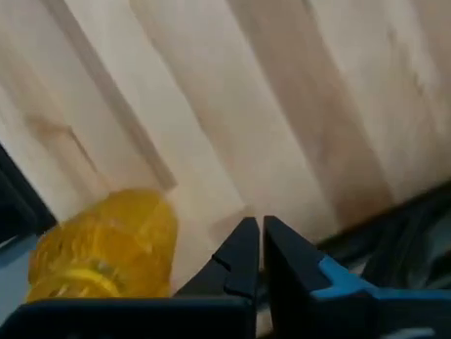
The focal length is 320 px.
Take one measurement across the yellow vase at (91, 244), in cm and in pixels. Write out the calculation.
True size ≈ 7.9 cm
Edge pixels: (36, 247), (175, 242)
Apparent size = √((175 − 36)² + (247 − 242)²) = 139 px
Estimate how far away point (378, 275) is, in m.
0.186
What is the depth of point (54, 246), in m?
0.151
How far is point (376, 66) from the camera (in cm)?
20.2
